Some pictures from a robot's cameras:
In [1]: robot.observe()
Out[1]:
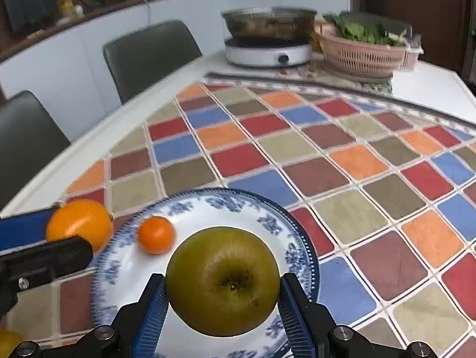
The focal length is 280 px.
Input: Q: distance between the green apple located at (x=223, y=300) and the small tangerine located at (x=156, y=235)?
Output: 175 mm or so.
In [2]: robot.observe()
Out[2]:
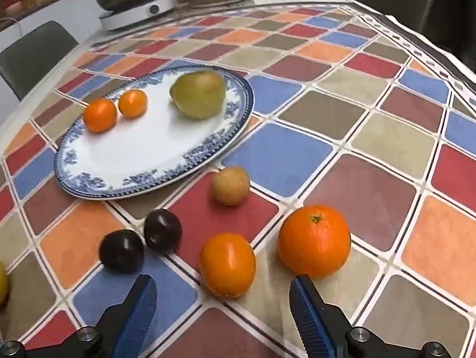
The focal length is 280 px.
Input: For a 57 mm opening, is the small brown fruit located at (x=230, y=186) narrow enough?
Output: yes
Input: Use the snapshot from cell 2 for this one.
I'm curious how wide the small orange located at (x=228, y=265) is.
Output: It measures about 29 mm.
